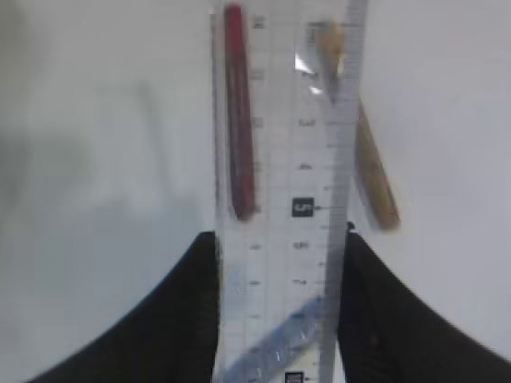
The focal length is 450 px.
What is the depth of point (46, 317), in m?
0.239
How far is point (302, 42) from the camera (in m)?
0.095
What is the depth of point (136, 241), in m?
0.252
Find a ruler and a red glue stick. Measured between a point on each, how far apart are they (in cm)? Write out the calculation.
Ruler: at (289, 125), depth ~ 10.2 cm
Red glue stick: at (238, 125), depth ~ 10.4 cm
Offset across the image ~ 1.2 cm
Depth offset = 10.4 - 10.2 = 0.2 cm
Distance = sqrt(offset across the image**2 + depth offset**2) = sqrt(1.2**2 + 0.2**2) = 1.2 cm
